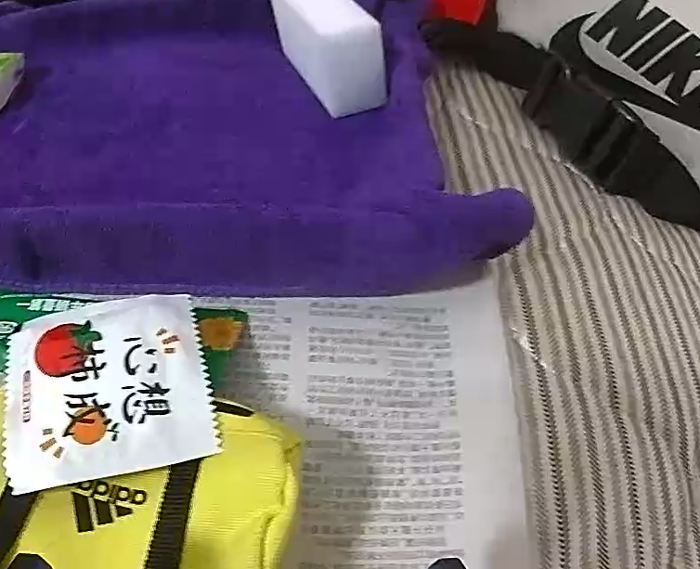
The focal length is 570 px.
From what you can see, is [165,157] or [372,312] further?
[165,157]

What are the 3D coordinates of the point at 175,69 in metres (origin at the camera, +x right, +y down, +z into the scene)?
(-0.095, -0.131, 0.310)

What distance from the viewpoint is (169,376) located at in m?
0.16

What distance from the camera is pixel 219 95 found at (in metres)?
0.29

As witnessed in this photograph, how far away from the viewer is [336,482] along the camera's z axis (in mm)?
170

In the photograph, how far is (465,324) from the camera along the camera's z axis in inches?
8.37

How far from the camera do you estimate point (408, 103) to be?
0.25 m

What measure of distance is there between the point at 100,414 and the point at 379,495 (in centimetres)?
8.8

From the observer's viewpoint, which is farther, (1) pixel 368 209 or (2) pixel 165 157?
(2) pixel 165 157

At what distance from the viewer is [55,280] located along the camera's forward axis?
0.20 meters

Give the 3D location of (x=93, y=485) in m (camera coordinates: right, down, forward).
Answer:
(-0.072, 0.055, 0.141)

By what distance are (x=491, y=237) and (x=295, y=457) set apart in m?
0.11

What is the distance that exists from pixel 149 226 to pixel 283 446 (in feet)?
0.30

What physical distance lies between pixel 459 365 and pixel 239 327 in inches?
3.12

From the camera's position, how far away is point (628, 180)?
277mm

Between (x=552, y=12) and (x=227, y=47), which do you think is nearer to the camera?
(x=552, y=12)

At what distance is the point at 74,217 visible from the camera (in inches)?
7.29
